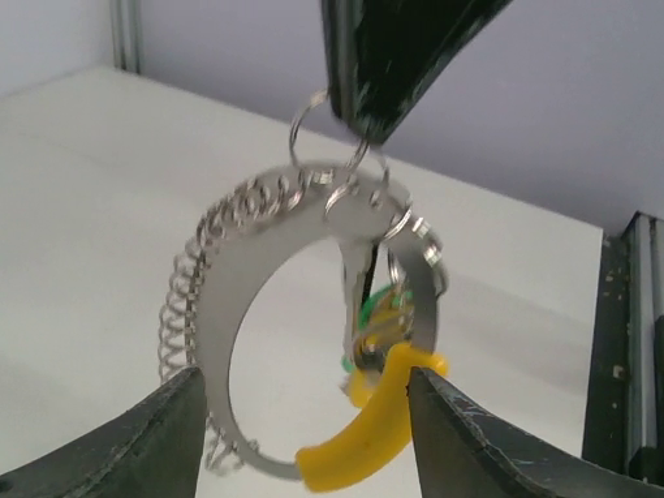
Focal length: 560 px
Input: how far is the hand from the yellow strip at <343, 462> at the finger tips
Output: The yellow strip at <343, 462> lies roughly 4.3 cm from the fingertips.
